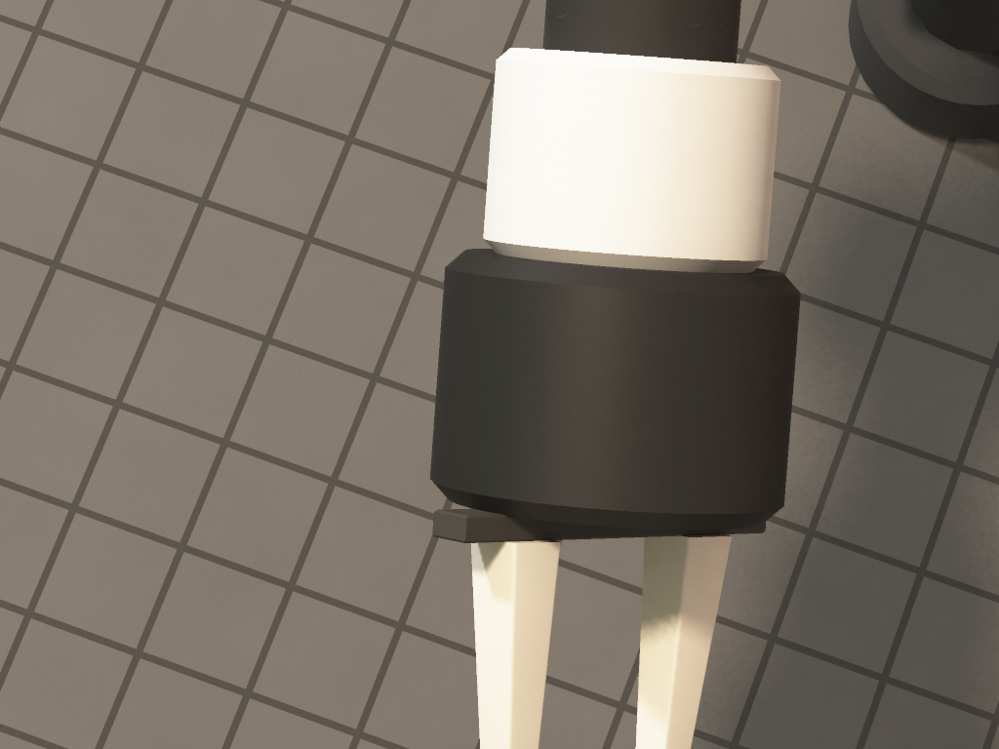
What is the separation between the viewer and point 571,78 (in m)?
0.843

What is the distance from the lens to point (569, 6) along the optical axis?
856mm

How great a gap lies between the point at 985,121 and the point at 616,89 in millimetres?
364

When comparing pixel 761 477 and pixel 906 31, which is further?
pixel 906 31

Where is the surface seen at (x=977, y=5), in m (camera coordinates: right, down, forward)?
(0.139, -0.107, 1.140)

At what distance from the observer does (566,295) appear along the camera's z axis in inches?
32.93

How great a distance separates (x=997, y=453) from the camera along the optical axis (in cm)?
116.8

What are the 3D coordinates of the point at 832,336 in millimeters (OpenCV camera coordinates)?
(100, -11, 1180)

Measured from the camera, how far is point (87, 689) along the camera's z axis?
1.145 metres

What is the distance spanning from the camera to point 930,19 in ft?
3.822

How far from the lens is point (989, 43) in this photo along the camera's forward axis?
116.4cm

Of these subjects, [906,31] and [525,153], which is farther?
[906,31]

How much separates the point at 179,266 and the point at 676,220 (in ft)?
1.211

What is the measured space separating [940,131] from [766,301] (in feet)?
1.174

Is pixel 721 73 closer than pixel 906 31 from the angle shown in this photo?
Yes

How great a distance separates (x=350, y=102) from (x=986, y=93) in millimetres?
194

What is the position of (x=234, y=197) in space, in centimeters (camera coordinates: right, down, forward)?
(-8.0, -5.4, 119.3)

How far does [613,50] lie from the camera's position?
2.788ft

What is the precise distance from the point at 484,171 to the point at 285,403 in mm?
95

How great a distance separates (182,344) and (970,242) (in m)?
0.240

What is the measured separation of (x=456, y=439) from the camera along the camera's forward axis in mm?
857
